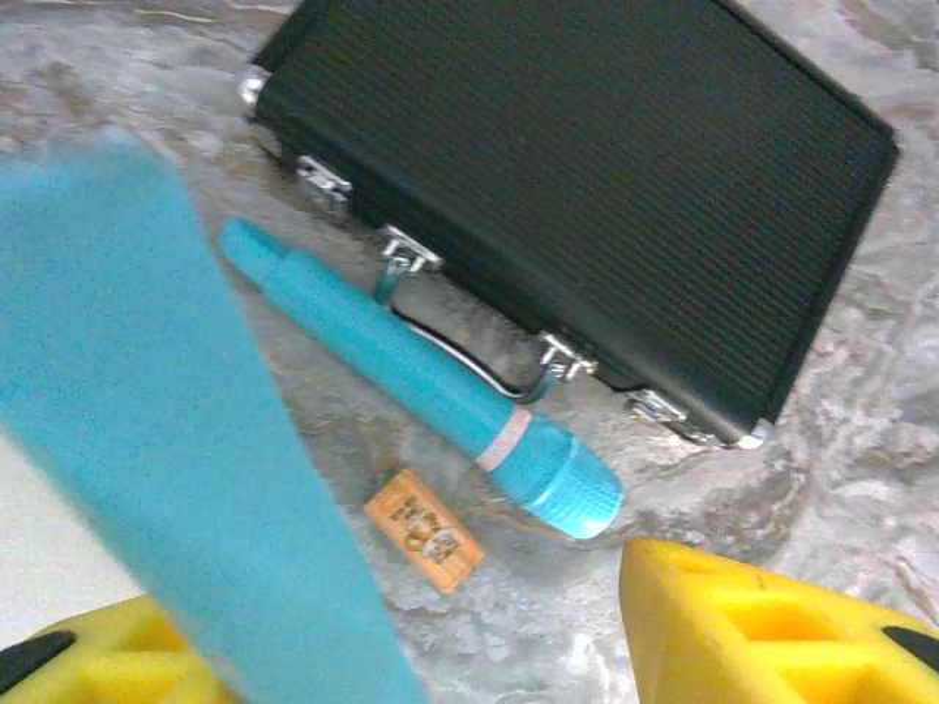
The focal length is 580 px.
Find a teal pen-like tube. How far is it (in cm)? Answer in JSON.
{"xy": [424, 382], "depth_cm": 27.3}
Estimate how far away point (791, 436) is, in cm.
35.1
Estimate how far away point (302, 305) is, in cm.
27.2
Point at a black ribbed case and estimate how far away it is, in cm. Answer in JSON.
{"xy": [587, 176], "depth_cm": 27.0}
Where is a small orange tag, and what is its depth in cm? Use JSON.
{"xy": [424, 531], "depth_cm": 28.3}
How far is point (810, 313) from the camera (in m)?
0.289
